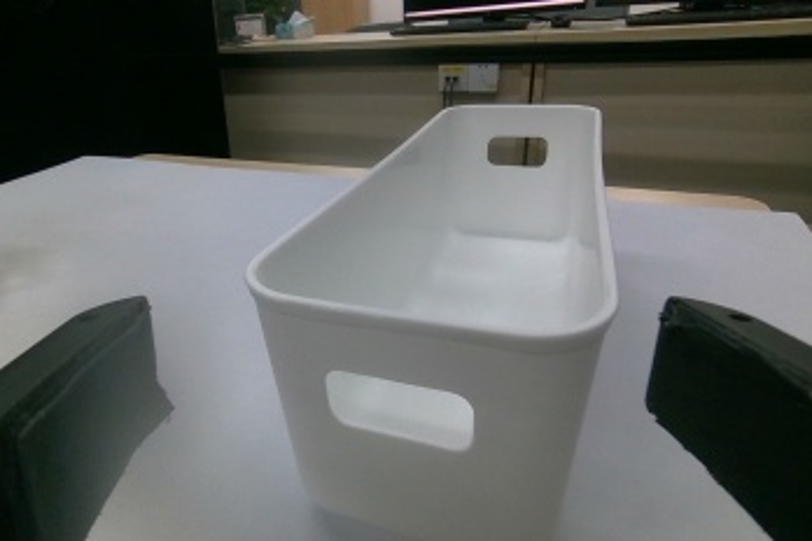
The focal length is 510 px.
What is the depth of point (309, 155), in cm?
178.8
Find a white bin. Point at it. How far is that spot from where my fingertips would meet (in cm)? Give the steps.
Where the fingertips would meet: pixel (393, 308), depth ≈ 11.2 cm
White bin: pixel (435, 290), depth ≈ 31.8 cm
Forward = object depth − fingertip depth = 31.8 − 11.2 = 20.6 cm
Right of the fingertips ≈ 4.2 cm
Down from the fingertips ≈ 0.1 cm
Straight-line distance = √(forward² + right² + down²) = √(20.6² + 4.2² + 0.1²) = 21.0 cm
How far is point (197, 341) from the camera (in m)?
0.289
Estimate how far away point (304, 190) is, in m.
0.507
